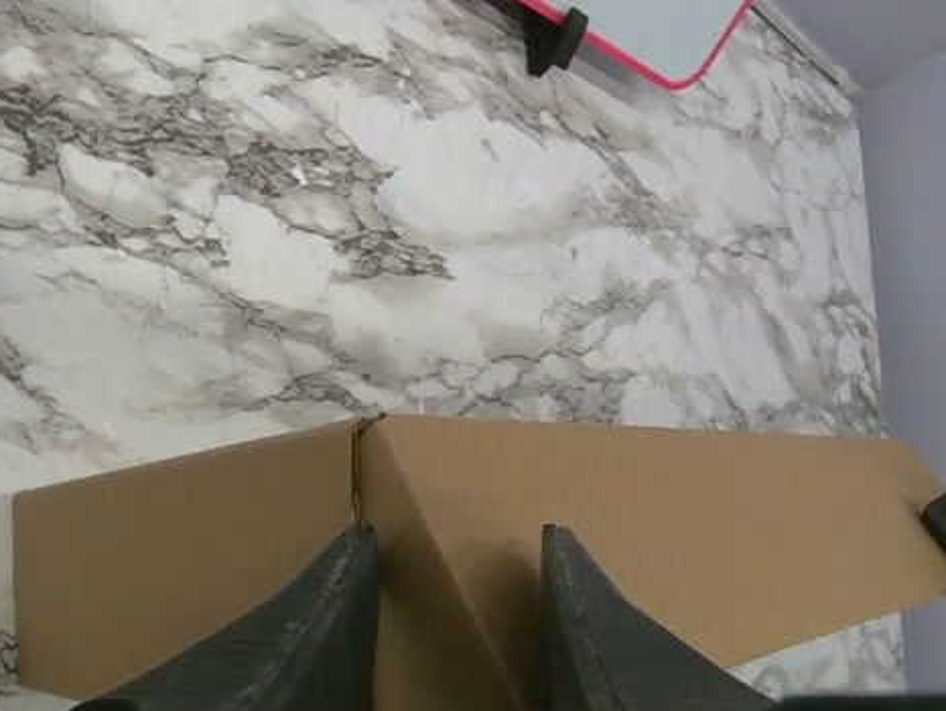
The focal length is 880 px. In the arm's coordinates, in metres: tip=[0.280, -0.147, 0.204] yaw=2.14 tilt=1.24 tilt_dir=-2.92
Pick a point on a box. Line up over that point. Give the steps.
Box: at (752, 529)
Going straight down, the gripper lands at: (456, 544)
Error right in the picture ≈ 0.096 m
Error up in the picture ≈ 0.010 m
Picture right, in the arm's axes = (cos(yaw), sin(yaw)) = (cos(2.14), sin(2.14)) = (-0.539, 0.842)
Picture up, in the arm's axes = (-sin(yaw), cos(yaw)) = (-0.842, -0.539)
Move = error right × picture right + error up × picture up = 0.096 × (-0.539, 0.842) + 0.010 × (-0.842, -0.539) = (-0.060, 0.075) m
New position = tip + move = (0.280, -0.147) + (-0.060, 0.075) = (0.220, -0.072) m
Distance to move = √((-0.060)² + 0.075²) = 0.096 m
Lined up to begin with (within 0.02 m)? 0.096 ≥ 0.02, so no
